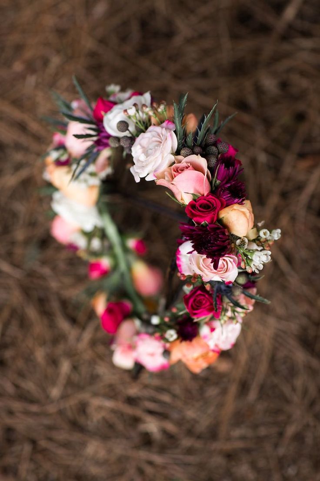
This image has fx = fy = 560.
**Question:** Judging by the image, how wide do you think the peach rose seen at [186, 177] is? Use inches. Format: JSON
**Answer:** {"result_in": 1.4}

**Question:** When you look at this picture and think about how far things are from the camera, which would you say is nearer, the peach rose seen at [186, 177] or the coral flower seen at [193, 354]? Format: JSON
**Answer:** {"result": "peach rose"}

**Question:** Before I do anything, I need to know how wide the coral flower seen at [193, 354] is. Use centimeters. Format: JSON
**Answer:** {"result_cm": 3.8}

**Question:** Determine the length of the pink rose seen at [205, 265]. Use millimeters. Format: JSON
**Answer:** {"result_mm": 42}

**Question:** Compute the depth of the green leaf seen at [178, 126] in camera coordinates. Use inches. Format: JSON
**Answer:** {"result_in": 14.5}

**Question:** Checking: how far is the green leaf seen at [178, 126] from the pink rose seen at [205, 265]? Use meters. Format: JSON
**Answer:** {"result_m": 0.093}

